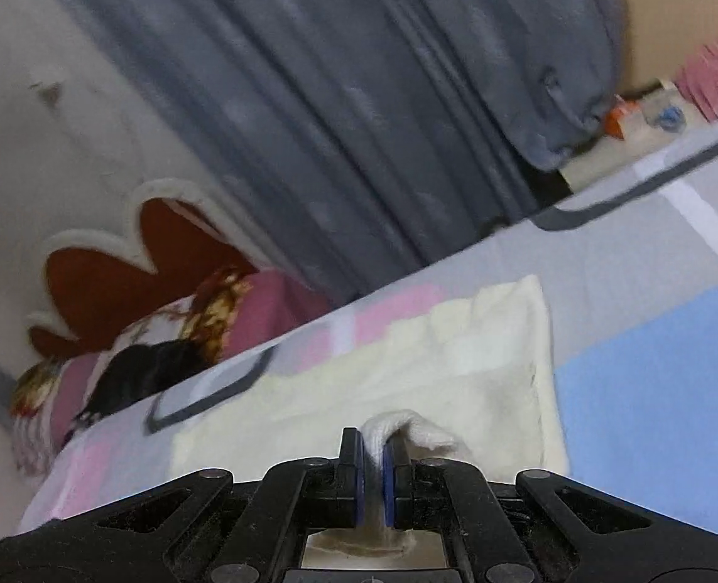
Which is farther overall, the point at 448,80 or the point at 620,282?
the point at 448,80

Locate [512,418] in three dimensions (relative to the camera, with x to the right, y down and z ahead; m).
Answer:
(0.101, 0.083, 0.289)

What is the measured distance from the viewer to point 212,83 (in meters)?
1.104

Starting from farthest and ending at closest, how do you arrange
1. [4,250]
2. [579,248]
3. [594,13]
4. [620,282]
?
[4,250] > [594,13] > [579,248] > [620,282]

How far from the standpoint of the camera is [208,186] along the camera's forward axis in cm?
140.5

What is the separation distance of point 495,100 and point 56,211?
5.089ft

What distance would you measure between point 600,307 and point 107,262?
5.513 ft

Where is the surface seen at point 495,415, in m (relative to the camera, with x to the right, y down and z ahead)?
(0.092, 0.083, 0.298)

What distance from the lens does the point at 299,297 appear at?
1.532m

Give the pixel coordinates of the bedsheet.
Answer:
[686, 395]

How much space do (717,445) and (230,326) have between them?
132.0cm

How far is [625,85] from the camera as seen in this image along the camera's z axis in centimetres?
99.7

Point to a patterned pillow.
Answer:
(171, 332)

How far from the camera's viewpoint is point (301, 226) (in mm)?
1389

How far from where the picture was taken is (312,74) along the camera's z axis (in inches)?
43.31

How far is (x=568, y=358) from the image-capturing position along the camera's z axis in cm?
29.4

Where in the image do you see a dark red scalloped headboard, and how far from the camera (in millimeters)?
(121,270), 1575 millimeters

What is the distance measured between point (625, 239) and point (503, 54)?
857 millimetres

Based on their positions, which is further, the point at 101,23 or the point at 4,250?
the point at 4,250

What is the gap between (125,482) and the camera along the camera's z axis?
0.546 meters
